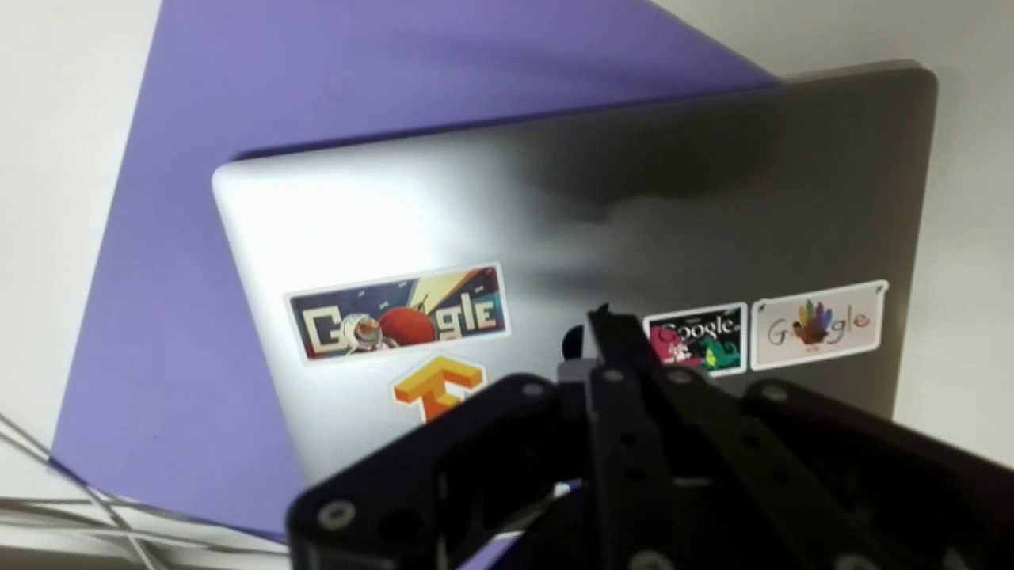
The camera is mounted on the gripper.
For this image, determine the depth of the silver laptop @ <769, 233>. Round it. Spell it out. twenty-six centimetres
